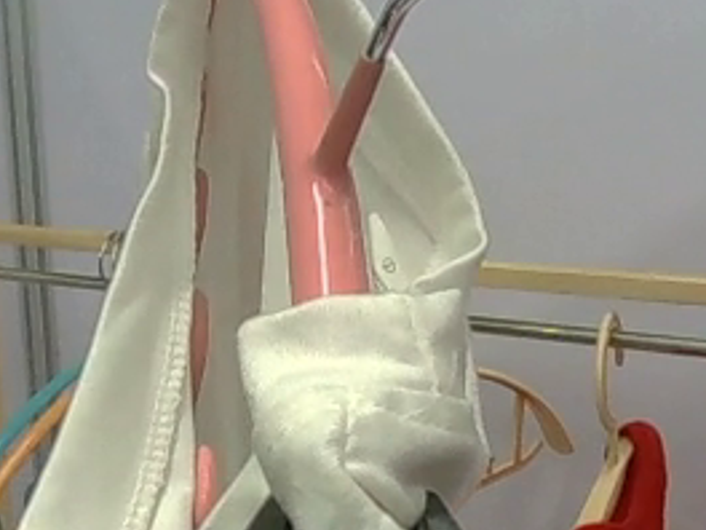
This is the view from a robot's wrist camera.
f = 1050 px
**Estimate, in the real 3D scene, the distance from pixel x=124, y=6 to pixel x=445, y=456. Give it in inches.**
About 43.1 in

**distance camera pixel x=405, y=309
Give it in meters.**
About 0.135 m

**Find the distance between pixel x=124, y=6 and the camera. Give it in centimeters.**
About 115.1 cm

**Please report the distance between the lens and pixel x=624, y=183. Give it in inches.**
About 34.3 in

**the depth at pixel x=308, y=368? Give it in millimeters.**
About 131 mm

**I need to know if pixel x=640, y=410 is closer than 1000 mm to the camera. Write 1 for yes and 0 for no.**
1

